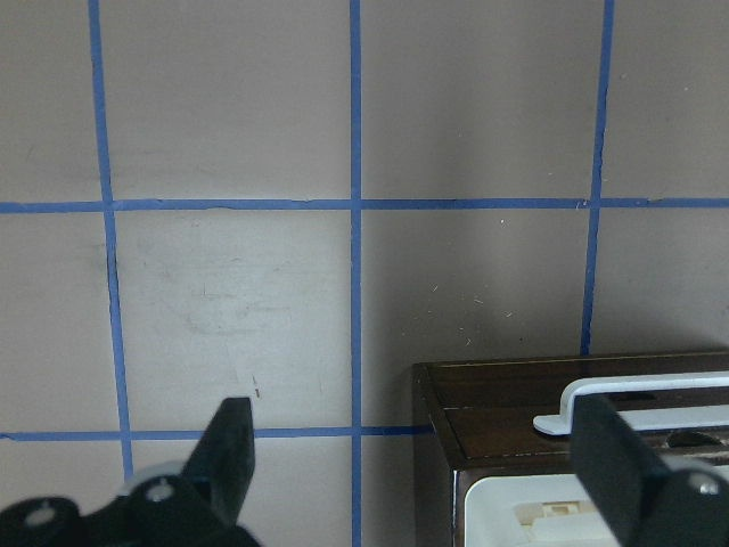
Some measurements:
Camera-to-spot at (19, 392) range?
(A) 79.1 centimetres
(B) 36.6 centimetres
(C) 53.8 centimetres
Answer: C
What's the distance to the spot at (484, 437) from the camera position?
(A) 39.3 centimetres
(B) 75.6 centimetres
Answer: A
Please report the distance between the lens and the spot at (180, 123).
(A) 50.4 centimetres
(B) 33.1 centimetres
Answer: A
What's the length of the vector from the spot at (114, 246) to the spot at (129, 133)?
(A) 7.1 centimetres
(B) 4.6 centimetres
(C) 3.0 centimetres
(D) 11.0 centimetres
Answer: D
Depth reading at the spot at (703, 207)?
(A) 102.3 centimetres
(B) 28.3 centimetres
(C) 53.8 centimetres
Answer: C
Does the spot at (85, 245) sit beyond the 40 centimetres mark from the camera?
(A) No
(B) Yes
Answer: B
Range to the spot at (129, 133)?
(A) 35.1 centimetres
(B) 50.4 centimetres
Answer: B
